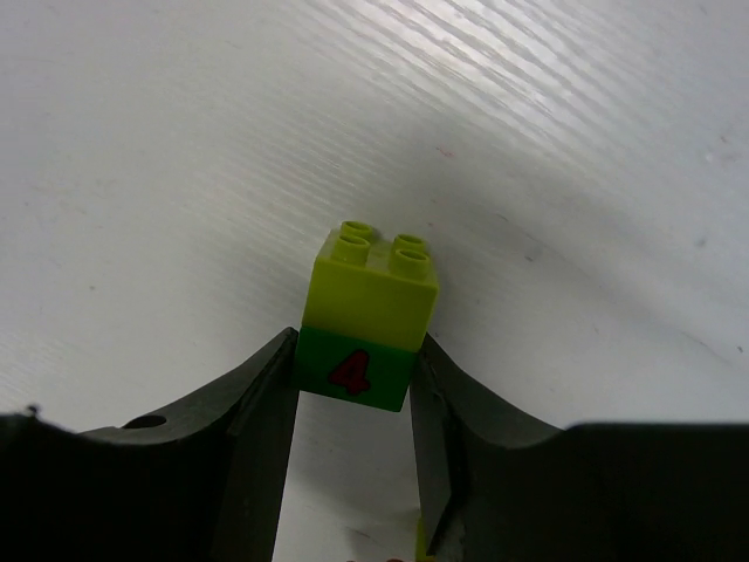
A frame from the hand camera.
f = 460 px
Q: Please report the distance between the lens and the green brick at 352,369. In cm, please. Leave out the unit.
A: 12.3
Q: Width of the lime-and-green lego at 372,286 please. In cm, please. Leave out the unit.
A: 3.2
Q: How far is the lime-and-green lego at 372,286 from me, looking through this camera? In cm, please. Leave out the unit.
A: 11.5
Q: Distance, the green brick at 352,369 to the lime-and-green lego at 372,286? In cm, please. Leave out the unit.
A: 2.4
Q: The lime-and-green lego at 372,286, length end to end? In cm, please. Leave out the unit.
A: 4.8
